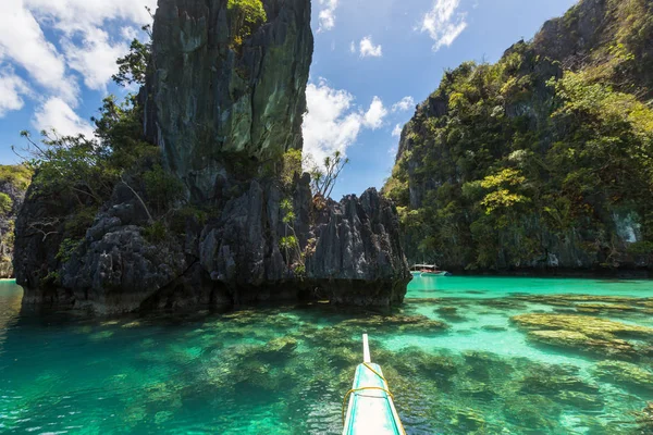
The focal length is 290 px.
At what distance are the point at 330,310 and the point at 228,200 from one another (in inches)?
469

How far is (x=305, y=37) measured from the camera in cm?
2453

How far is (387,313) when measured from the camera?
50.4 feet

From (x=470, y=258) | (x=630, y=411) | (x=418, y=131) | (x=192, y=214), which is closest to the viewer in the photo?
(x=630, y=411)

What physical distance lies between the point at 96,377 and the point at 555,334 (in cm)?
1498

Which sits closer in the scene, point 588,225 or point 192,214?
point 192,214

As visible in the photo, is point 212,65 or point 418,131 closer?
point 212,65

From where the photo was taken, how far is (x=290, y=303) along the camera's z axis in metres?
19.8

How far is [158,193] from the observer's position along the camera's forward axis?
21.2 m

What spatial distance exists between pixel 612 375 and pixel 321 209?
2023 cm

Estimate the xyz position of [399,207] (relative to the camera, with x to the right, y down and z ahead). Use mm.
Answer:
(13992, -1969, 55500)

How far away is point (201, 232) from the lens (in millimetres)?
20203

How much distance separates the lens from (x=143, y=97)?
28281 millimetres

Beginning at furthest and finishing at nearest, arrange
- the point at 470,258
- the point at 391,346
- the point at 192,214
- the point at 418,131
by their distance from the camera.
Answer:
1. the point at 418,131
2. the point at 470,258
3. the point at 192,214
4. the point at 391,346

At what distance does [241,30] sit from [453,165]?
116 ft

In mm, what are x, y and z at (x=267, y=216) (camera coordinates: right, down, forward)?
(-4376, -40, 21500)

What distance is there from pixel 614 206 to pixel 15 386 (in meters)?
41.5

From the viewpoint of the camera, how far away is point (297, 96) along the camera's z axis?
25.5m

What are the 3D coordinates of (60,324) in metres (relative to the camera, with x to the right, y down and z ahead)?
(-13.75, 5.54, 15.05)

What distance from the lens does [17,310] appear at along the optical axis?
2047 cm

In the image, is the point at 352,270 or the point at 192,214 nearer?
the point at 352,270

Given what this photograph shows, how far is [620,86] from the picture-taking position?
31891mm

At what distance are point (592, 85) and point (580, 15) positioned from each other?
16.7 metres
